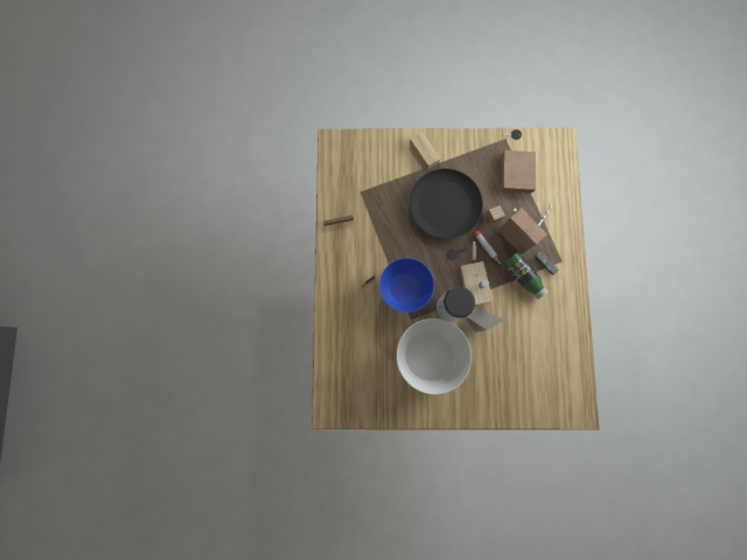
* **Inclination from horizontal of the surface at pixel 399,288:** 0°
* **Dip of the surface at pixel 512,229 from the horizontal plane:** 89°
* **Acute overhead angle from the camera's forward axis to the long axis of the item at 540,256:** 39°
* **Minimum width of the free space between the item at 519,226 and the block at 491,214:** 12 millimetres
